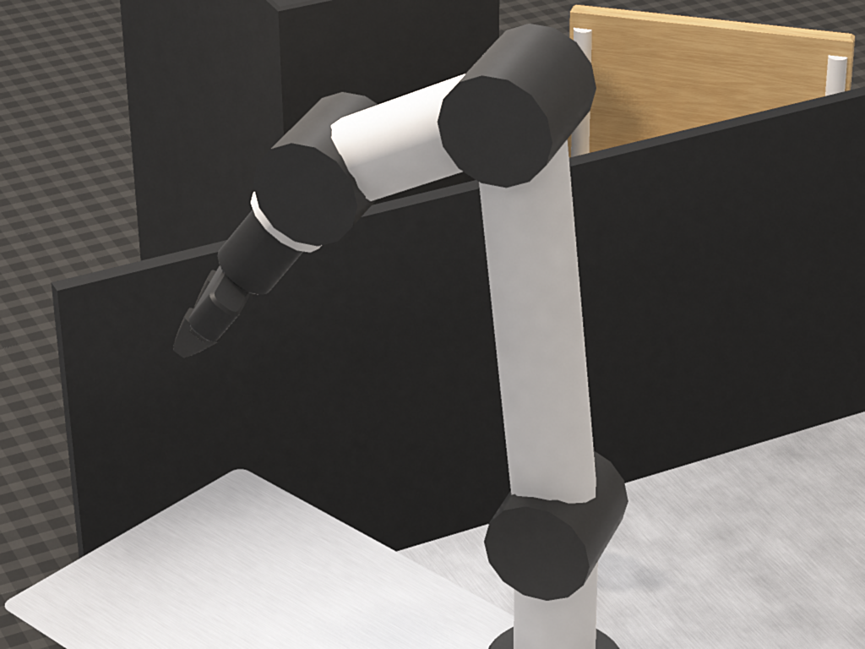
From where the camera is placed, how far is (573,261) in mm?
2188

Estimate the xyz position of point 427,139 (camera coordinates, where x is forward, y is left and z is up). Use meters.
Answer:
(2.157, 0.004, 0.157)

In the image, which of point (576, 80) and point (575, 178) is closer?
point (576, 80)

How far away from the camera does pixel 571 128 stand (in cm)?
212.6

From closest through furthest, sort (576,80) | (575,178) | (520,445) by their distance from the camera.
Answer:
(576,80), (520,445), (575,178)

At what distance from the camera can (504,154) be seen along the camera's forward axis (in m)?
2.10

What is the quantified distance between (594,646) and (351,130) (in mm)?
554

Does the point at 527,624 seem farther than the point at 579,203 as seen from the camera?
No

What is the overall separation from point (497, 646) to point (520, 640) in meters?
0.06

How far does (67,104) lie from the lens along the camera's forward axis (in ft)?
17.84

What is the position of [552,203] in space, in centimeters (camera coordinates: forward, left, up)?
(214.4, -10.2, 10.3)

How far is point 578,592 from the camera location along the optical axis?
233.7 cm

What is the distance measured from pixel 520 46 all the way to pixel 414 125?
0.390 feet

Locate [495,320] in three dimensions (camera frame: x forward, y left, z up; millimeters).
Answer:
(2224, -55, 3)

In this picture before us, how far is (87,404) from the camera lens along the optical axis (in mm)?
2795

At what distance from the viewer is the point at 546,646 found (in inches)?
93.07

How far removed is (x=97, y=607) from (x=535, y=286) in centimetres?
65.3

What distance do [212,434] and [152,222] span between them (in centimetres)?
113.4

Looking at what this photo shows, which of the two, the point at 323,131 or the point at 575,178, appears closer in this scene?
the point at 323,131

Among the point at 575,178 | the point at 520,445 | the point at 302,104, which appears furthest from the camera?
the point at 302,104

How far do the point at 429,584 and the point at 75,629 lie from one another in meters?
0.36

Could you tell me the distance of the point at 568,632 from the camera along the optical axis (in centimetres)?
235.5

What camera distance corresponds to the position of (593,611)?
2369 mm
